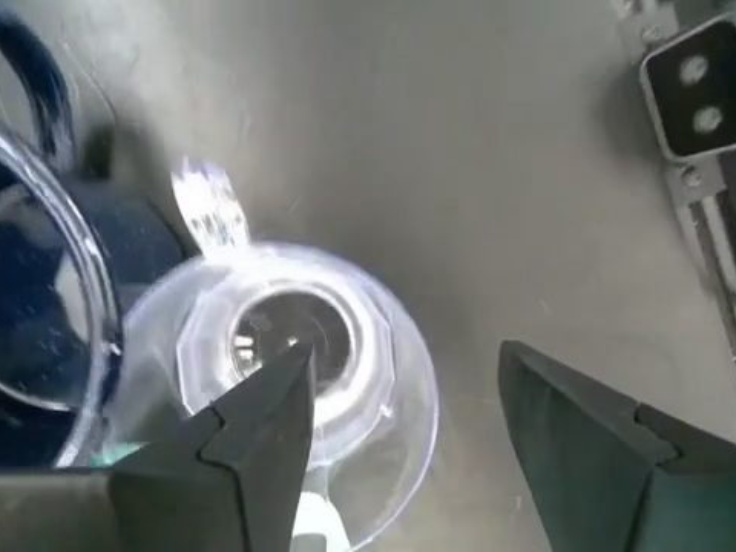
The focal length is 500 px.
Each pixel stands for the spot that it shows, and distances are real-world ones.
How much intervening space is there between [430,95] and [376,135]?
0.089 feet

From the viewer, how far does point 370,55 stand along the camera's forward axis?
7.70 inches

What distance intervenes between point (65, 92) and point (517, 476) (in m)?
0.216

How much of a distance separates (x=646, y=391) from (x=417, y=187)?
13.2 centimetres

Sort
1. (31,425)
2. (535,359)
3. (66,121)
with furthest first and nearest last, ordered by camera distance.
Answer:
(31,425)
(66,121)
(535,359)

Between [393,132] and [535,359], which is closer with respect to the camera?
[535,359]

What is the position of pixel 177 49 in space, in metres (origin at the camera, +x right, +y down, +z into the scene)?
(-0.073, -0.086, 0.188)

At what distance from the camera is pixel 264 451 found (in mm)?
68

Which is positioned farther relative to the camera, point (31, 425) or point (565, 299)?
point (565, 299)

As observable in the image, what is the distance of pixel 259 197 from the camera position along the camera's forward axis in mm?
193

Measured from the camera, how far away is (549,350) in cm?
20.7

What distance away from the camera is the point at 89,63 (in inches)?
7.26

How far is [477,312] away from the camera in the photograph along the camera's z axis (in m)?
0.204

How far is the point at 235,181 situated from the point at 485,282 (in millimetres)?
107

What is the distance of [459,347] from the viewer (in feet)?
0.667

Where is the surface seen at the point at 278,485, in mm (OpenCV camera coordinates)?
(-14, 32, 76)

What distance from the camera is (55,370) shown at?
0.590 feet
